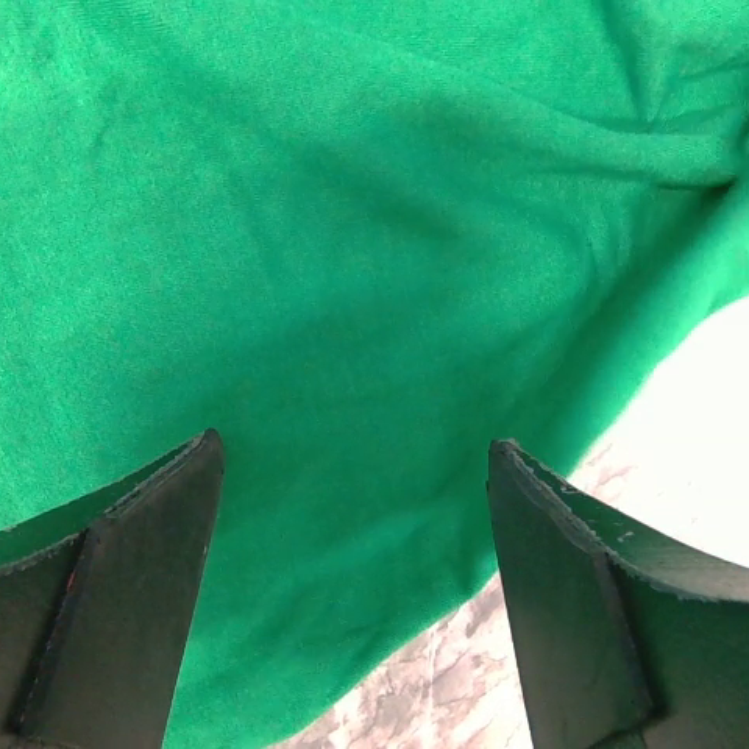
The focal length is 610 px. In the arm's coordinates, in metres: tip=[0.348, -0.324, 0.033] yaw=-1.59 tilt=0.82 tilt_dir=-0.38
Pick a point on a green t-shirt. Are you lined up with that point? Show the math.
Green t-shirt: pixel (348, 234)
Where the gripper would land, going straight down: (336, 438)
Error right in the image ≈ 0.003 m
Error up in the image ≈ 0.052 m
Image right, in the arm's axes = (cos(yaw), sin(yaw)) = (cos(-1.59), sin(-1.59)) = (-0.019, -1.000)
Image up, in the arm's axes = (-sin(yaw), cos(yaw)) = (1.000, -0.019)
Move = error right · image right + error up · image up = 0.003 · (-0.019, -1.000) + 0.052 · (1.000, -0.019) = (0.052, -0.004) m
Goal = tip + move = (0.348, -0.324) + (0.052, -0.004) = (0.400, -0.328) m
Distance to move = √(0.052² + (-0.004)²) = 0.052 m
Lined up (within 0.02 m)? 0.052 ≥ 0.02, so no
